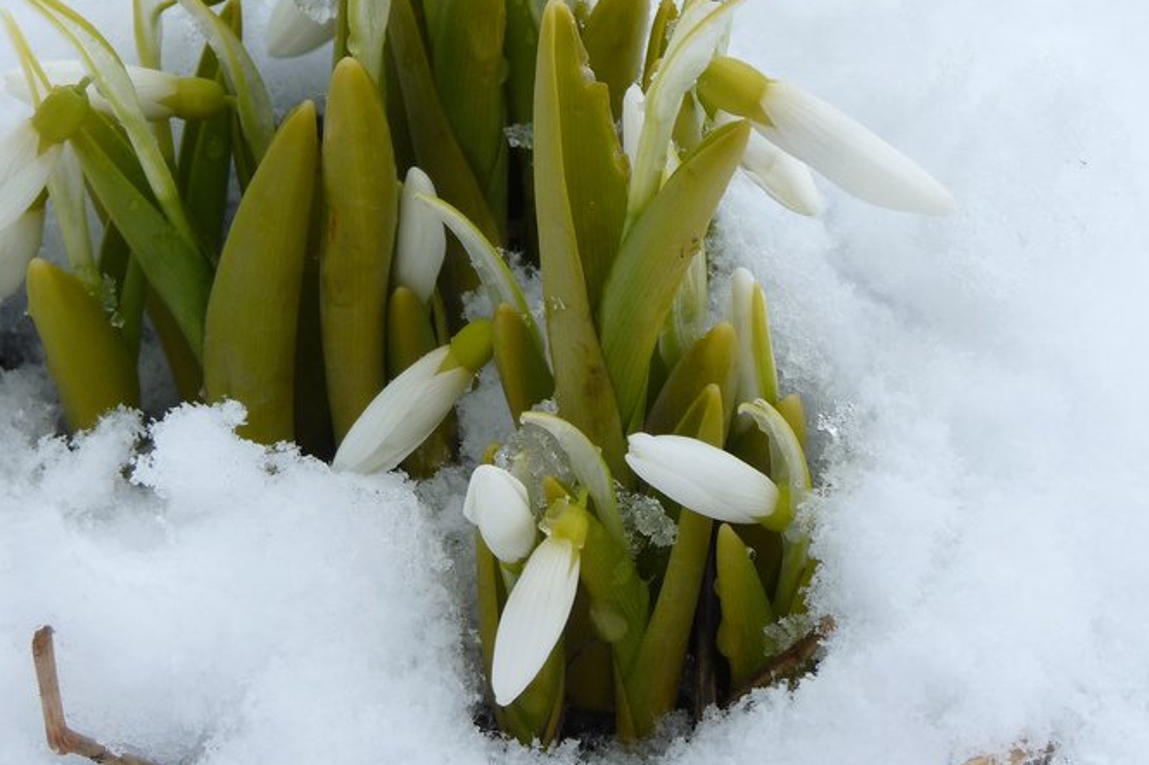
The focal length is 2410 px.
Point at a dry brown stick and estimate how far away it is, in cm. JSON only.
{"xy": [73, 736], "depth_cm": 24.8}
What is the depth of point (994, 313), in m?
0.281
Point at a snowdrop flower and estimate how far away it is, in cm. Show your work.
Pixel: (825, 139)
Opposite edges: (705, 69), (949, 213)
Size in the image = √((949 - 705)² + (213 - 69)²) = 283 px
Physical size ≈ 2.9 cm
Distance = focal length · physical size / size in the image = 2410 · 2.9 / 283 = 24.7 cm
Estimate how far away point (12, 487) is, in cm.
28.1
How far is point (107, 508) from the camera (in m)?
0.281
